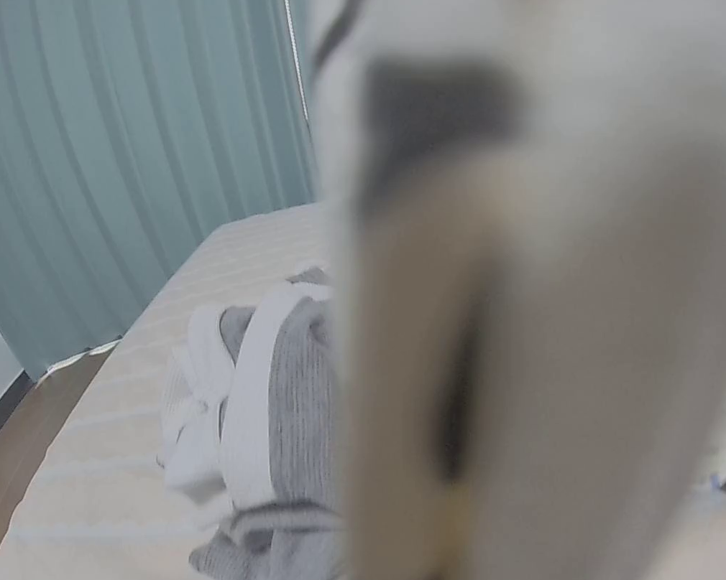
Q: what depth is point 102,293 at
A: 1.58 meters.
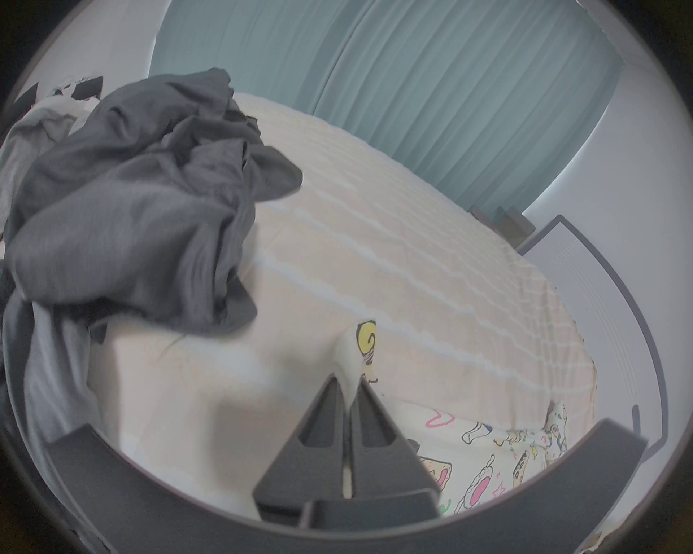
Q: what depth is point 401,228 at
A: 0.30 meters.
